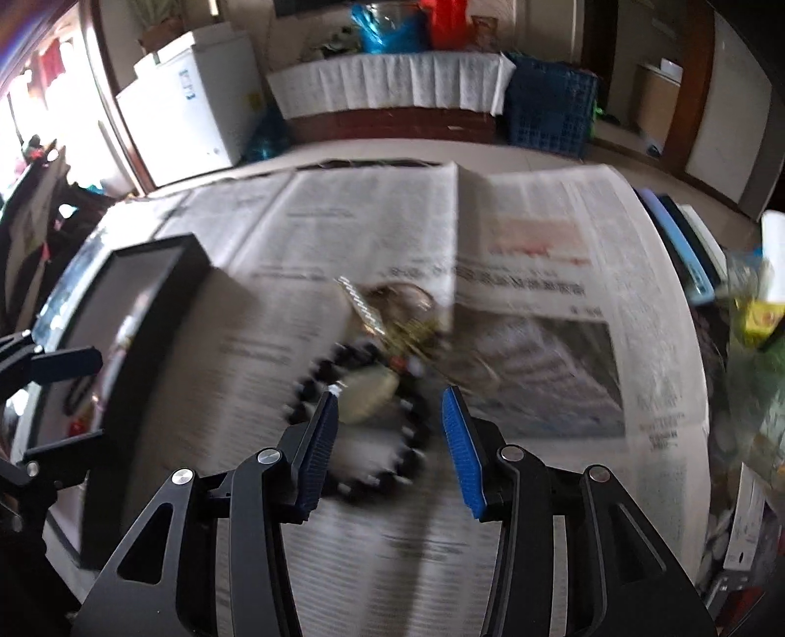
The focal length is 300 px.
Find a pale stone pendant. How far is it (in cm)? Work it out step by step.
Location: (370, 392)
Opposite edges: (360, 369), (375, 413)
Size in pixels = √((375 - 360)² + (413 - 369)²) = 46 px
True size ≈ 2.5 cm
Distance = focal length · true size / size in pixels = 300 · 2.5 / 46 = 16.3 cm
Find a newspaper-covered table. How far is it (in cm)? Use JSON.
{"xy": [544, 539], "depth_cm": 4.6}
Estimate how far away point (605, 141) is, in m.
1.435
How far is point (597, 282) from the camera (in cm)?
19.2
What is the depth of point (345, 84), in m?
1.120
